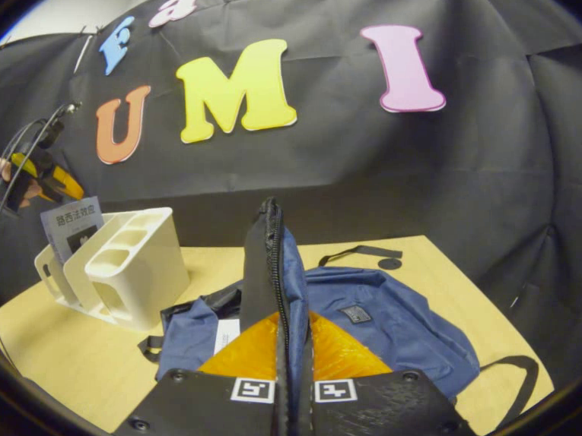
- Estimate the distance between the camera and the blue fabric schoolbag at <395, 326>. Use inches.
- Approximately 11.4 inches.
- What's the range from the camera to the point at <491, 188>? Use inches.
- Approximately 21.2 inches.
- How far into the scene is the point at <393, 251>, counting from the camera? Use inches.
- Approximately 23.4 inches.
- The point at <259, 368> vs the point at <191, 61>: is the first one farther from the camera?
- No.
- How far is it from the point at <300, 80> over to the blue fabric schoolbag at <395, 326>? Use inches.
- Approximately 26.3 inches.
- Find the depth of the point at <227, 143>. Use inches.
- Approximately 26.3 inches.
